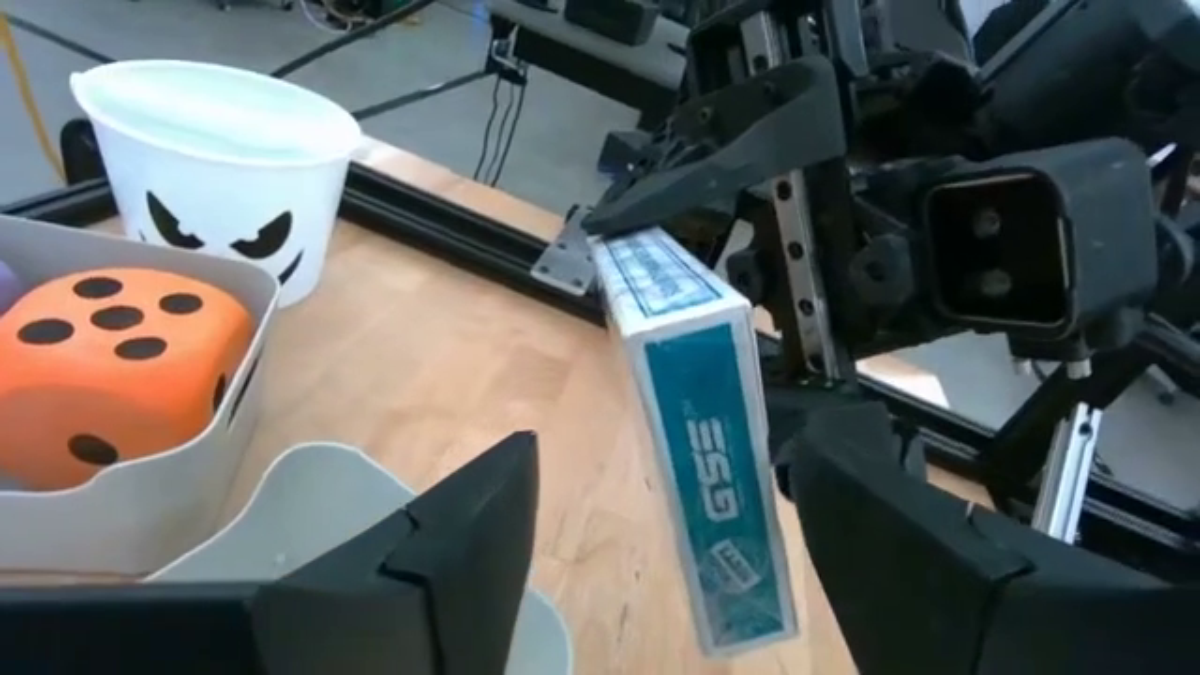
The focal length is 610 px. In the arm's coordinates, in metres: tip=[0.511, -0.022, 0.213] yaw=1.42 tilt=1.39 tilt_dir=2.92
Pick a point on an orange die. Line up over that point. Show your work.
Orange die: at (122, 338)
Where the gripper would land: (661, 449)
Offset right in the image ~ -0.177 m
Offset up in the image ~ 0.127 m
Image right, in the arm's axes = (cos(yaw), sin(yaw)) = (cos(1.42), sin(1.42)) = (0.150, 0.989)
Image up, in the arm's axes = (-sin(yaw), cos(yaw)) = (-0.989, 0.150)
Move = offset right * image right + offset up * image up = -0.177 * (0.150, 0.989) + 0.127 * (-0.989, 0.150) = (-0.152, -0.156) m
Goal = tip + move = (0.511, -0.022) + (-0.152, -0.156) = (0.359, -0.178) m
Length of the move = sqrt((-0.152)**2 + (-0.156)**2) = 0.218 m
Already lined up (within 0.02 m)? 0.218 >= 0.02, so no
